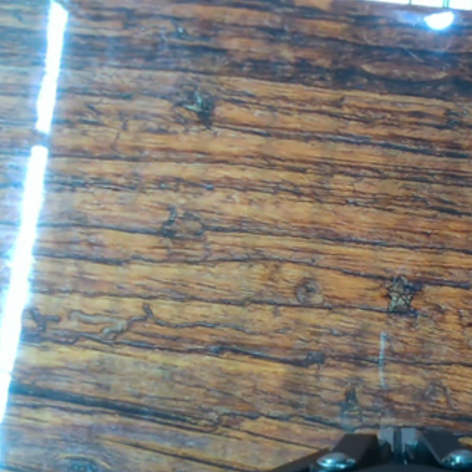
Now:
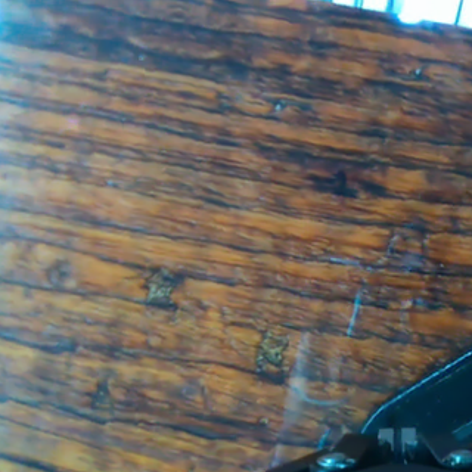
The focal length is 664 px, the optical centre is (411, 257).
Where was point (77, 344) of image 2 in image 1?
[325, 356]
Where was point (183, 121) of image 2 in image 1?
[415, 139]
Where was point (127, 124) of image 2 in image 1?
[364, 145]
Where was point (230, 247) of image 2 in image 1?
[464, 252]
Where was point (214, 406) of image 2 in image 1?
[457, 405]
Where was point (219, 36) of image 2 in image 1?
[445, 57]
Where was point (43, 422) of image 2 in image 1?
[294, 435]
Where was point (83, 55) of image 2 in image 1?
[320, 84]
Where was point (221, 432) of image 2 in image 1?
[466, 430]
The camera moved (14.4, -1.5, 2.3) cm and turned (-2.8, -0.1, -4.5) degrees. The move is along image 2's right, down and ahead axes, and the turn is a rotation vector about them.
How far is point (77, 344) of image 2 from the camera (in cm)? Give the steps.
Match in image 1: (325, 356)
Lens distortion: small
Corrected for the turn = (325, 356) rotated by (2.8, 0.1, 4.5) degrees = (320, 316)
Parallax in x = 320 - 77 = 243 px
Pixels from centre = 320 - 411 = -91 px
Depth = (focal length * move right - pixels from centre * move ahead) / parallax = (664 * 14.4 - (-91) * 2.3) / 243 = (9561.6 - (-209.3)) / 243 = 9770.9 / 243 = 40.2 cm
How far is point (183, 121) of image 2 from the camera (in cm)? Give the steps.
Match in image 1: (415, 139)
Lens distortion: small
Corrected for the turn = (415, 139) rotated by (2.8, 0.1, 4.5) degrees = (427, 106)
Parallax in x = 427 - 183 = 244 px
Pixels from centre = 427 - 411 = 16 px
Depth = (focal length * move right - pixels from centre * move ahead) / parallax = (664 * 14.4 - 16 * 2.3) / 244 = (9561.6 - 36.8) / 244 = 9524.8 / 244 = 39.0 cm
